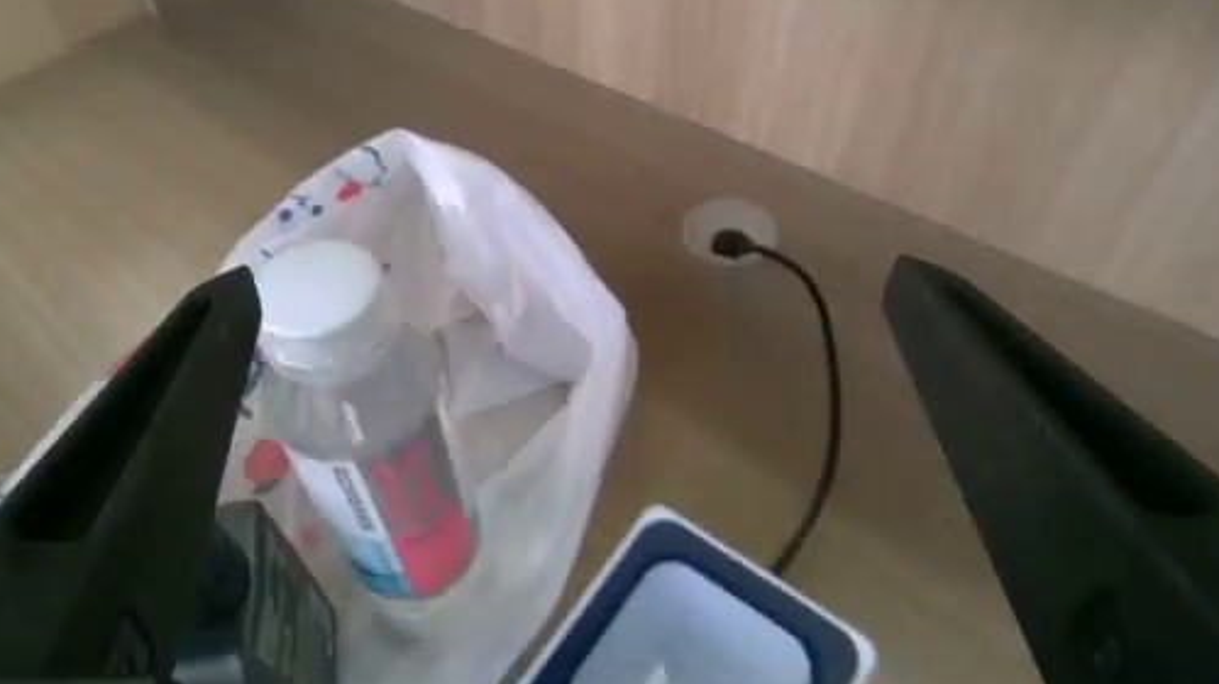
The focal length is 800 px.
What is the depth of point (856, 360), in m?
0.434
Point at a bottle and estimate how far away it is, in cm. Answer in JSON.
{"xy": [352, 365], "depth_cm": 23.0}
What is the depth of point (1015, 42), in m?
0.379
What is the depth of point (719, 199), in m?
0.527
